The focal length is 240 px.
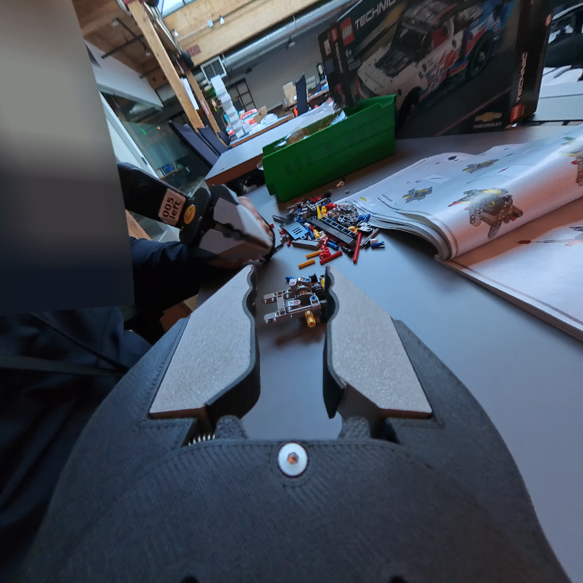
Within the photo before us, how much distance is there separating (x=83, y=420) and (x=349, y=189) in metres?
0.50

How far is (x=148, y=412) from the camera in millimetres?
62

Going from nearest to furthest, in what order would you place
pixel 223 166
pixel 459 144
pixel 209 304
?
pixel 209 304 → pixel 459 144 → pixel 223 166

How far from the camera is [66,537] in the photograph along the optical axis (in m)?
0.04

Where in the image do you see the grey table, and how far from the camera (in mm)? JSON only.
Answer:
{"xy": [441, 347], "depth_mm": 175}

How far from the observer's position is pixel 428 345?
179 millimetres

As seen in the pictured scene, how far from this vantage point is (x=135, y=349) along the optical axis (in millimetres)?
311

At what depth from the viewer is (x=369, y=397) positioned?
0.217 feet

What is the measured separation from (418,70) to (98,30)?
21.195 ft

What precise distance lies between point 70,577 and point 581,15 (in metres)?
3.06

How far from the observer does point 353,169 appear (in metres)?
0.54

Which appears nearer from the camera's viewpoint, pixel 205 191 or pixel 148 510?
pixel 148 510

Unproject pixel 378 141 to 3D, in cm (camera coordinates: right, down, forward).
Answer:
(17.9, -31.0, 50.6)

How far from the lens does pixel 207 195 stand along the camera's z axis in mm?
288

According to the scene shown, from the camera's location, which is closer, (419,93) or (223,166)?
(419,93)

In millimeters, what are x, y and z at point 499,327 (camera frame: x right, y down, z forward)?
(144, 25, 170)

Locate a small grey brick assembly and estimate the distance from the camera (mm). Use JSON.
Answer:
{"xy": [294, 302], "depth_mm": 223}

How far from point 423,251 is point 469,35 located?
0.40m

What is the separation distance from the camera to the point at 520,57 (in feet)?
1.15
